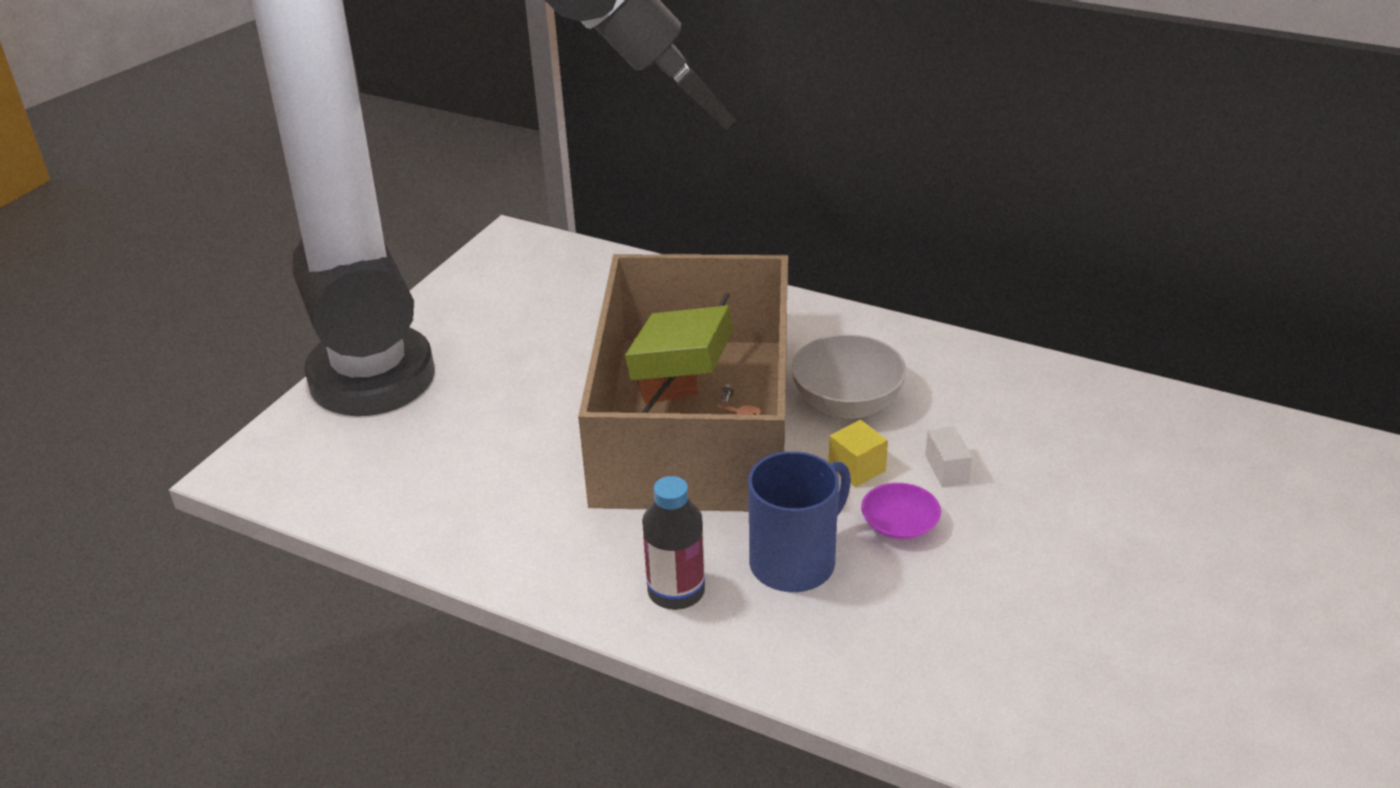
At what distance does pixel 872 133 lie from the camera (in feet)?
5.709

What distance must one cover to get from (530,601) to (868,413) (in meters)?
0.423

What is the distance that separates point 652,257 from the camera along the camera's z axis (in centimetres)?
152.6

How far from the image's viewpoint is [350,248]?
1405 millimetres

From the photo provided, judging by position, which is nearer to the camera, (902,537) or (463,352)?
(902,537)

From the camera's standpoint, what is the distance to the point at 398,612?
8.075 feet

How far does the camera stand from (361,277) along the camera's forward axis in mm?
1409

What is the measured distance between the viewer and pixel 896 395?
145.7 cm

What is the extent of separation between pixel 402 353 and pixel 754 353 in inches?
15.99

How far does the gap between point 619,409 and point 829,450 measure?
0.817 ft

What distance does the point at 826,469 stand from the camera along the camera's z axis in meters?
1.258

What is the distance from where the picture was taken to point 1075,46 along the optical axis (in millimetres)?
1553

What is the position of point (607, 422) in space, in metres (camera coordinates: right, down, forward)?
(-0.090, 0.028, 1.299)

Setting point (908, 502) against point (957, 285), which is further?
point (957, 285)

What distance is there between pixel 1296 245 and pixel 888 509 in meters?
0.623

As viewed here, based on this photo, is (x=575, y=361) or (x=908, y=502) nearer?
(x=908, y=502)

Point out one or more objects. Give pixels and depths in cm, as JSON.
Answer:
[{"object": "key", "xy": [741, 410], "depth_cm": 148.1}, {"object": "mug", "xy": [795, 534], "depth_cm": 122.2}]

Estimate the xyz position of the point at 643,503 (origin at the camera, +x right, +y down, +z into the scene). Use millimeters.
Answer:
(-57, 111, 1361)
